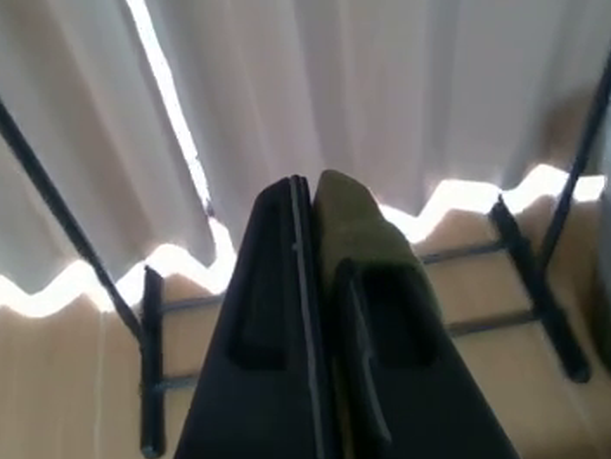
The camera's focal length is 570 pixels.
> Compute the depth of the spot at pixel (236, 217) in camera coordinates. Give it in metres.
1.103 metres
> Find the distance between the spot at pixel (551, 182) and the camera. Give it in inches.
47.1 inches
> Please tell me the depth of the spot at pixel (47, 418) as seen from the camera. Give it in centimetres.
104.3 centimetres
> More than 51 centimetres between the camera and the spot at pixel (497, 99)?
yes
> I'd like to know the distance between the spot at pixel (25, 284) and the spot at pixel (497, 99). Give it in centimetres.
98.9 centimetres
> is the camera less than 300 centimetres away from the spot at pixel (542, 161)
yes
